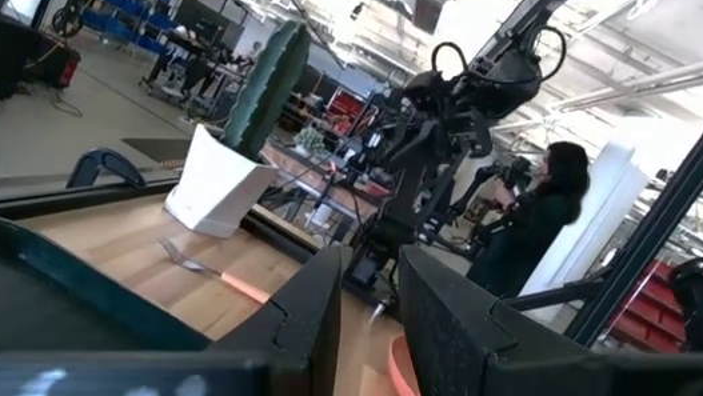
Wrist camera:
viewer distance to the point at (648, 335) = 14.6 feet
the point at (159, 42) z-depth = 16.5 feet
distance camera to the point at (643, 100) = 13.3 feet
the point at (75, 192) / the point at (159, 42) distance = 17.2 feet
